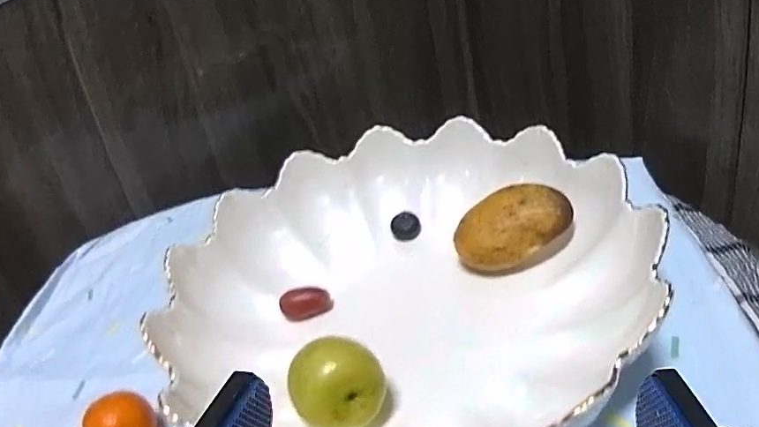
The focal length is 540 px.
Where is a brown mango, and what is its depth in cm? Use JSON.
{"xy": [514, 228], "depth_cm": 32.7}
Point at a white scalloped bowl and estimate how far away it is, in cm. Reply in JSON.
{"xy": [234, 255], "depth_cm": 33.9}
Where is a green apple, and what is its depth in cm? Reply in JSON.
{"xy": [336, 383], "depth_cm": 24.0}
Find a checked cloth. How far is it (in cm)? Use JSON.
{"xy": [753, 291], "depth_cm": 30.5}
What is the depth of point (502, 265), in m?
0.34
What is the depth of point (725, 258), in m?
0.34
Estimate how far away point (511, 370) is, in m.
0.28
